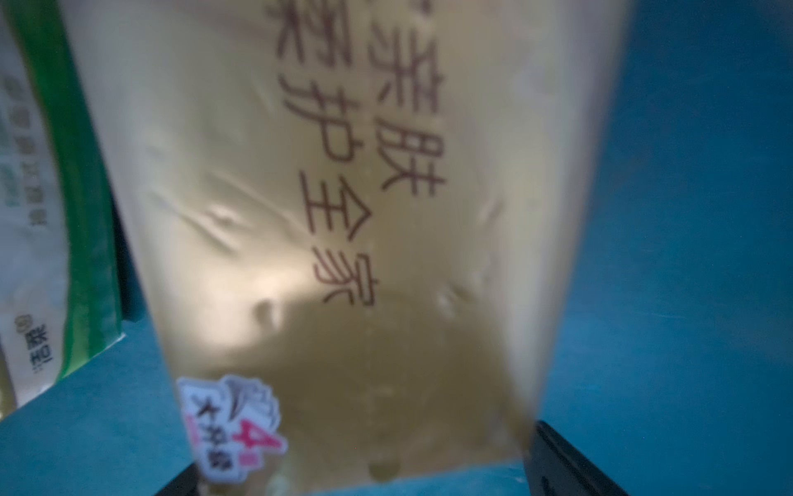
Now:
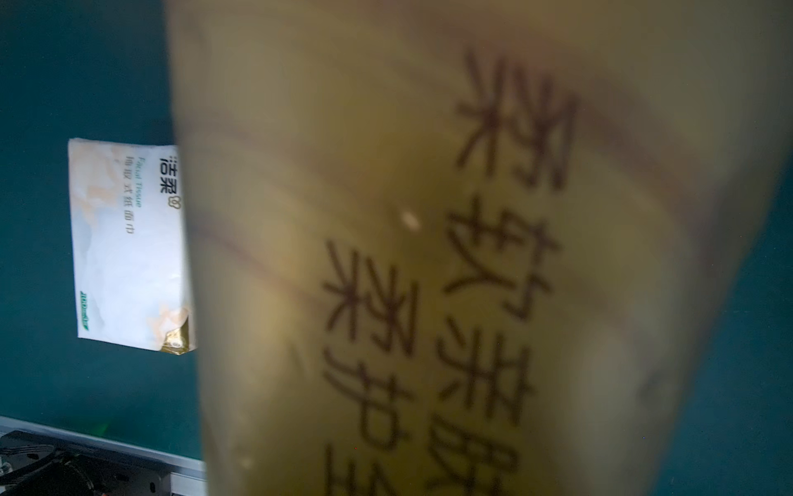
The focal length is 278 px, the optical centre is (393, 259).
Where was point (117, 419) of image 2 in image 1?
out of view
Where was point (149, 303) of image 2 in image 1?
out of view
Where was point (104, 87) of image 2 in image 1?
out of view
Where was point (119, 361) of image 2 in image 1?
out of view
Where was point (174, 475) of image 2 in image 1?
out of view
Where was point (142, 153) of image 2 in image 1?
out of view
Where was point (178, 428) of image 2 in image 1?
out of view
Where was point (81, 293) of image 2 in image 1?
out of view
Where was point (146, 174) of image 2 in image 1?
out of view
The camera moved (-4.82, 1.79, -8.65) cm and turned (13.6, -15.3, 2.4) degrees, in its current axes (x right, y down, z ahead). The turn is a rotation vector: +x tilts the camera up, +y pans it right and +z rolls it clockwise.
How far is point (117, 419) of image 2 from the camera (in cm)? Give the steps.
Same point in image 1: out of view, so can't triangulate
Depth by eye ≈ 28.2 cm
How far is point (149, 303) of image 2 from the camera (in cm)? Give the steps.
Same point in image 1: out of view, so can't triangulate
Depth by eye ≈ 19.3 cm
